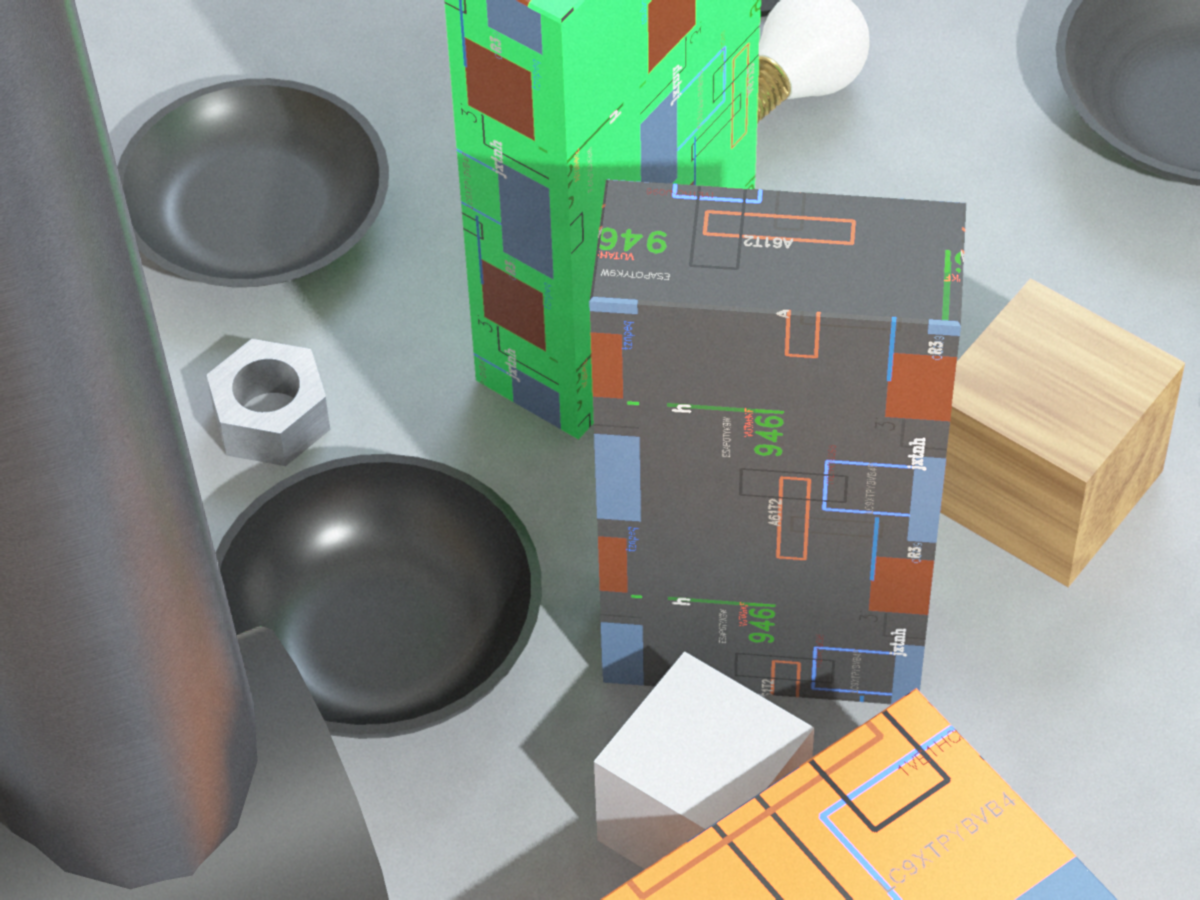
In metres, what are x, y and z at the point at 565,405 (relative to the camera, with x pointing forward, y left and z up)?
(0.964, 0.010, 0.013)

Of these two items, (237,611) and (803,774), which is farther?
(237,611)

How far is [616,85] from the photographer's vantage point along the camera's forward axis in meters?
0.88

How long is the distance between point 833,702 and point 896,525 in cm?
8.9

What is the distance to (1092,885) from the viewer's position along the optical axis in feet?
2.67

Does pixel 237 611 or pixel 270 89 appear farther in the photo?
pixel 270 89

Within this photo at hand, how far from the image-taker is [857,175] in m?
1.03

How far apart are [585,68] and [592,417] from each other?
0.492ft

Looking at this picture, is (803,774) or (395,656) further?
(395,656)

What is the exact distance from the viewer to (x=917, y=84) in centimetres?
105.7

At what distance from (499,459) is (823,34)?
178 millimetres

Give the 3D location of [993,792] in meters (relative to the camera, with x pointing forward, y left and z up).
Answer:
(0.829, -0.100, -0.087)

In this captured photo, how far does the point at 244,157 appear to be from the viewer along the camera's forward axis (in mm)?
1038

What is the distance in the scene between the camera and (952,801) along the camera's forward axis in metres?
0.83

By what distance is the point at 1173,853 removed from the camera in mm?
887

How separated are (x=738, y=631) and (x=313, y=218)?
0.720ft

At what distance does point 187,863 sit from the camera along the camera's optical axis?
65.7 cm
